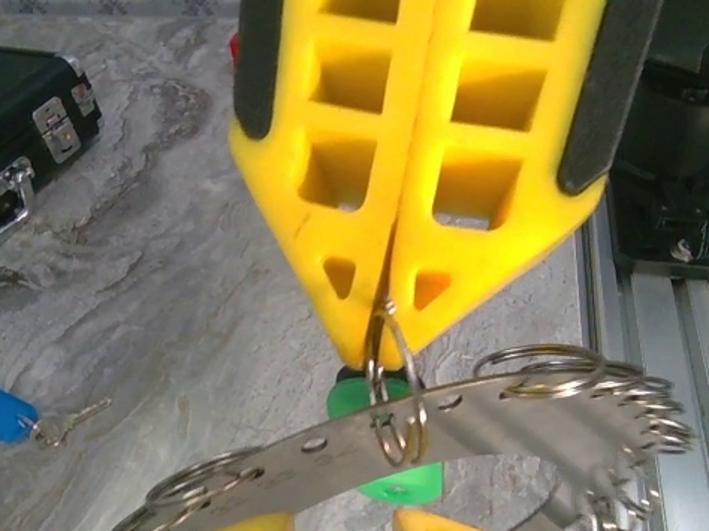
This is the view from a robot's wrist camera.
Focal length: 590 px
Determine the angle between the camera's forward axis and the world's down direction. 46°.
